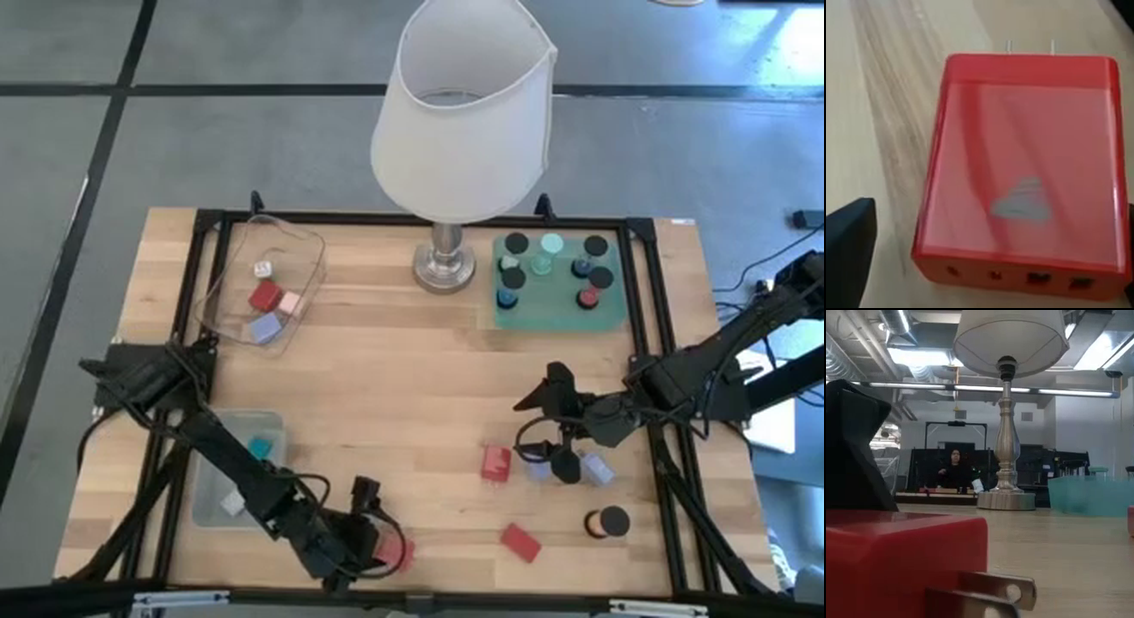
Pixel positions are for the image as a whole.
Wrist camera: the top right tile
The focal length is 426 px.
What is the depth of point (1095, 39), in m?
0.149
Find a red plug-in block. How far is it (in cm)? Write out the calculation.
Pixel: (1024, 172)
Edge pixels: (928, 173), (1125, 178)
Span in pixels = √((1125 − 928)² + (178 − 173)²) = 197 px
True span ≈ 4.3 cm
Depth = focal length × true span / span in pixels = 426 × 4.3 / 197 = 9.3 cm
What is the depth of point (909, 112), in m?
0.141
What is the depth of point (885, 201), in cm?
12.4
